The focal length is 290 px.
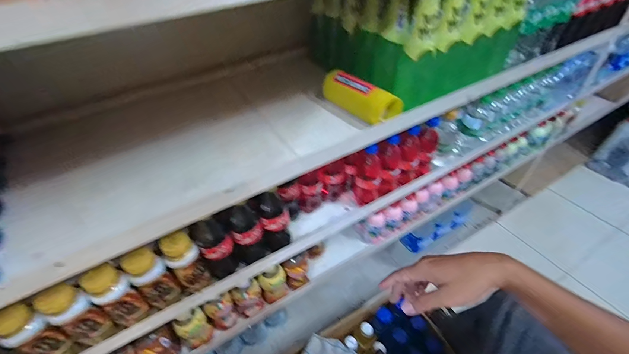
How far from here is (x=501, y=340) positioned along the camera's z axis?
50.0 centimetres

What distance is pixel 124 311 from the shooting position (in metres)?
0.440

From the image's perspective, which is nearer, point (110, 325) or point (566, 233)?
point (110, 325)

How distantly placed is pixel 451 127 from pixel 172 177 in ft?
1.933

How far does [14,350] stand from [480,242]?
1.518m

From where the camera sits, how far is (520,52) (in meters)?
0.640

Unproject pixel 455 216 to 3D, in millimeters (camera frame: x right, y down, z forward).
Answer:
(507, 142, 1074)

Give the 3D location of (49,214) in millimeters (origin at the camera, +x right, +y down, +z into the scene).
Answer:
(-391, 56, 423)

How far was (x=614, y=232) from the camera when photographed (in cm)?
131.8

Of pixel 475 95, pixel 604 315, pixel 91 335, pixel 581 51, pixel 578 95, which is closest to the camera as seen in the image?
pixel 604 315

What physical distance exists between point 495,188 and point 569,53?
2.759 ft

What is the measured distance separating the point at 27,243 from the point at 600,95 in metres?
1.917

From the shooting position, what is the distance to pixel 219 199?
44.7cm

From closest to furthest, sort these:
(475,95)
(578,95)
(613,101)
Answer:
(475,95)
(578,95)
(613,101)

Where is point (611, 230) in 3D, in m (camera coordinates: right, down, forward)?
(1.307, 0.237, 1.325)

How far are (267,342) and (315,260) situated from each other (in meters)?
0.410

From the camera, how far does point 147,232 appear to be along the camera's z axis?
40.6 cm

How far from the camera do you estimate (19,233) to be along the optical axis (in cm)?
39.3

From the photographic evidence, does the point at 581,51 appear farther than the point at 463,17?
Yes

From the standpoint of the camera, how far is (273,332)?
3.213 feet

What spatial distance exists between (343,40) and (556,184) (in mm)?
1411

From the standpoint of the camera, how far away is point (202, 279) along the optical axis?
1.657ft

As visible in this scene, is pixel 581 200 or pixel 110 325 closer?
pixel 110 325
